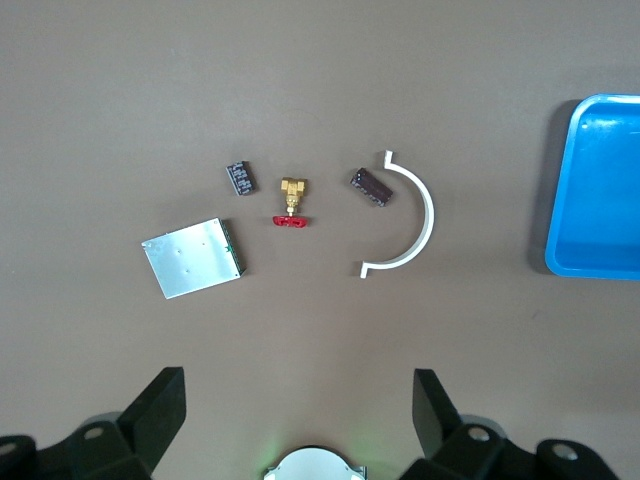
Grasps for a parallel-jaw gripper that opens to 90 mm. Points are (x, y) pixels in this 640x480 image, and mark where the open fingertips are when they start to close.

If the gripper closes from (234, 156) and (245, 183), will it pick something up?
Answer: No

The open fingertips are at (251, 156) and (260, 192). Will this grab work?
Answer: No

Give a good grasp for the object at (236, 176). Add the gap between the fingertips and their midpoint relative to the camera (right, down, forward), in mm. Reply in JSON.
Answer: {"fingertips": [[229, 183], [256, 172]], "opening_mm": 46, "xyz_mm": [-123, -102, 596]}

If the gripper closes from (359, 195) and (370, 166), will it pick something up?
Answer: Yes

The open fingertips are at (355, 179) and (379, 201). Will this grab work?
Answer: No

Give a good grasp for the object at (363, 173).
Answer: [[361, 199], [381, 173]]

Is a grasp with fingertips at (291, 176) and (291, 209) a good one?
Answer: No

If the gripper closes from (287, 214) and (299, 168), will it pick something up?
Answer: No

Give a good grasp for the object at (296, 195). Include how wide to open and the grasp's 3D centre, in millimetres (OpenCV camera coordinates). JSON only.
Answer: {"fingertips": [[281, 200], [307, 202]], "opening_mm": 39, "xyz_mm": [-44, -66, 599]}

